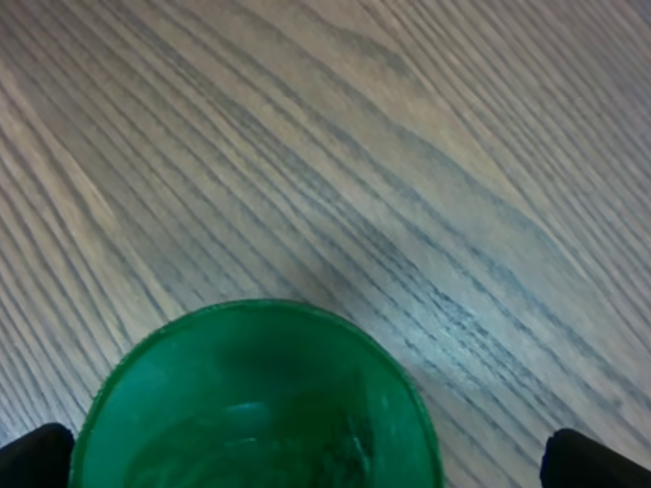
Quick one: lateral offset from the jaws to the green cap, in cm? Roughly is fine. Don't use digits. -> left one centimetre
I'd like the distance from the camera to the green cap. (Unit: cm) Roughly is fine. Don't use digits. -> eight centimetres
